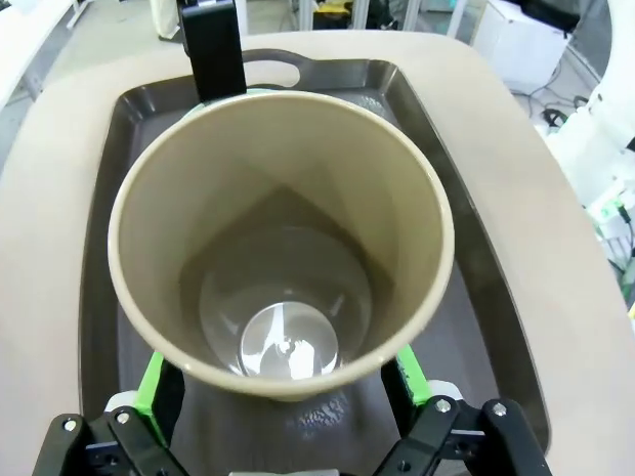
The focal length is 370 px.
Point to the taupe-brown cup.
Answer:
[285,249]

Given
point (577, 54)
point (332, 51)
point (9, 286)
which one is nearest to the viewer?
point (9, 286)

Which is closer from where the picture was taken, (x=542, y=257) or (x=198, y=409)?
(x=198, y=409)

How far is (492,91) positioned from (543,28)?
1.685 m

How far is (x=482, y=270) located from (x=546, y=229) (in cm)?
10.6

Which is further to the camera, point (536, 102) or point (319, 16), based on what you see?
point (536, 102)

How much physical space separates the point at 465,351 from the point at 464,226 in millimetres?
93

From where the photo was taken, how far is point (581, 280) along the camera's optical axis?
27.1 cm

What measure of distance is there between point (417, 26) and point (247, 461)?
2.600 metres

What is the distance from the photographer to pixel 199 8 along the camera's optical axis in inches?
6.93

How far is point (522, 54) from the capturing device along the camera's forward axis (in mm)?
1613

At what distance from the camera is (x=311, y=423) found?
0.208 m

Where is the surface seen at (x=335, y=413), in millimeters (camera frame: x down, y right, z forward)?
(108, 12, 211)

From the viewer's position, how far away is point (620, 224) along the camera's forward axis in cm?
46.2

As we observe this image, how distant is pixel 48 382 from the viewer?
20.2 cm

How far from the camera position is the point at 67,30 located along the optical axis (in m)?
2.046

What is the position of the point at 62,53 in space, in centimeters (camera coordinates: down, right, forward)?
(-126.0, -170.6, 186.8)

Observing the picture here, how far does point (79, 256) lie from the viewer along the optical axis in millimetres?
253
